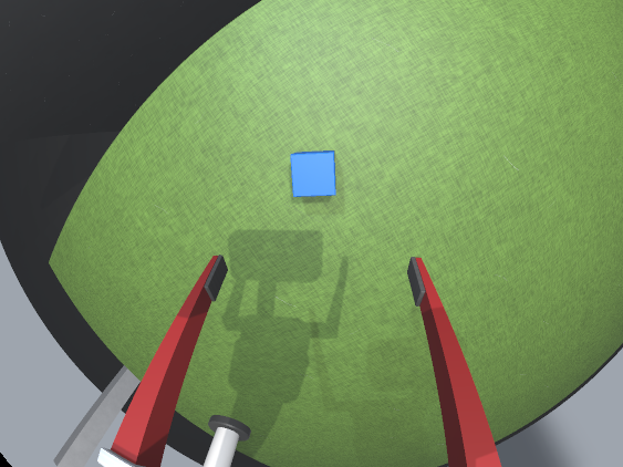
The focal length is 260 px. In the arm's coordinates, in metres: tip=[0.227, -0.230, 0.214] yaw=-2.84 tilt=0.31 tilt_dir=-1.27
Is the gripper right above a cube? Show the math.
Cube: at (313, 173)
Going straight down, the gripper lands at: (326, 195)
Offset right in the picture: about -0.009 m
Offset up in the picture: about 0.026 m
Picture right, in the arm's axes = (cos(yaw), sin(yaw)) = (cos(-2.84), sin(-2.84)) = (-0.955, -0.297)
Picture up, in the arm's axes = (-sin(yaw), cos(yaw)) = (0.297, -0.955)
Move = offset right * picture right + offset up * picture up = -0.009 * (-0.955, -0.297) + 0.026 * (0.297, -0.955) = (0.016, -0.022) m
Goal = tip + move = (0.227, -0.230) + (0.016, -0.022) = (0.243, -0.252) m
Distance to move = sqrt(0.016^2 + (-0.022)^2) = 0.027 m
Lined up (within 0.02 m)? 0.027 >= 0.02, so no
